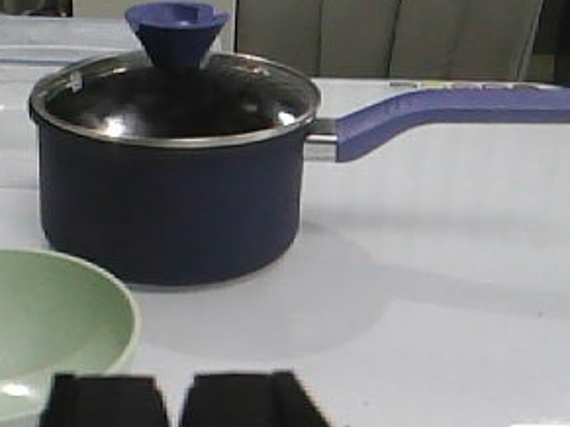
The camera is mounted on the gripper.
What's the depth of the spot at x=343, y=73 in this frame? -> 1.634 metres.
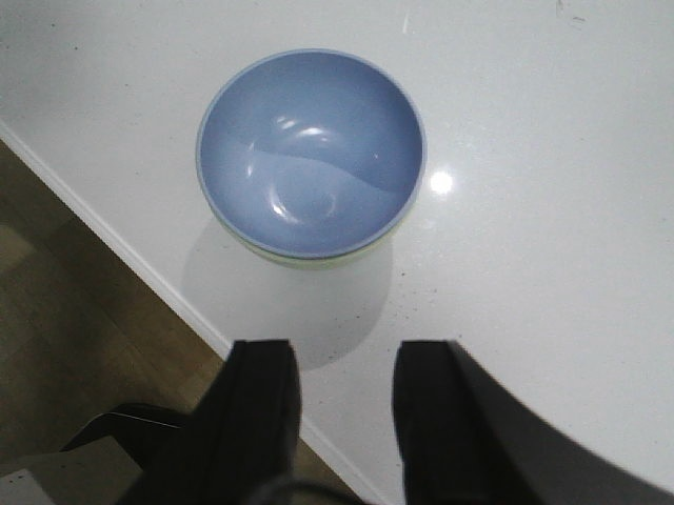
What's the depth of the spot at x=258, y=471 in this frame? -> 0.078 metres.
